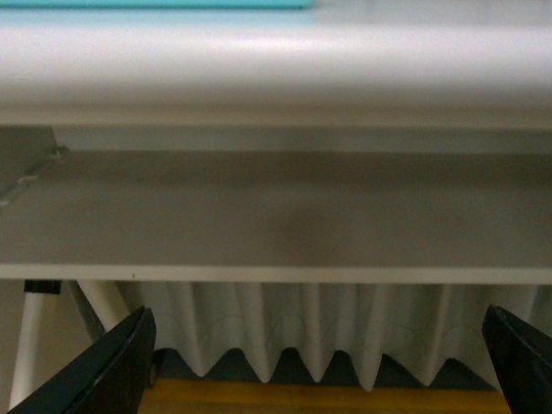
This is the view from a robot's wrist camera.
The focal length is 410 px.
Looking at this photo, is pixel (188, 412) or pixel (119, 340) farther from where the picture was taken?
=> pixel (188, 412)
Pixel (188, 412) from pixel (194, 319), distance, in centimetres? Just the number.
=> 19.0
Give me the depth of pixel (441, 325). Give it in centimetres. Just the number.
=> 75.8
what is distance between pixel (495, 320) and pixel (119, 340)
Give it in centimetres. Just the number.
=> 8.5
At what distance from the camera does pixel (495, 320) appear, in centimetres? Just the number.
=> 9.5
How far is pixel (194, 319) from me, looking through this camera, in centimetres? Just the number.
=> 78.7
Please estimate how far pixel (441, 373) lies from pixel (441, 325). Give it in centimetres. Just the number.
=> 15.0
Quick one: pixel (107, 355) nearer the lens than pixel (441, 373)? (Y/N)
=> Y
